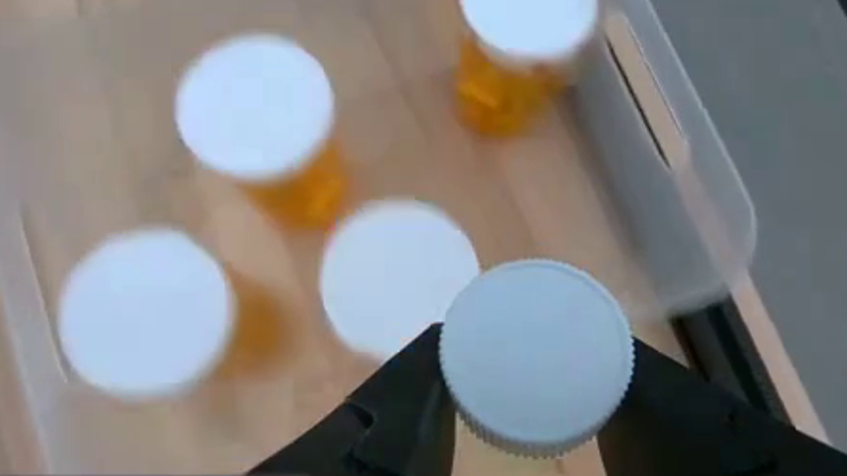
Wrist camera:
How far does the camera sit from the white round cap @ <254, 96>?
About 17.8 centimeters
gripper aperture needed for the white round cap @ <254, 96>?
About 4.5 centimeters
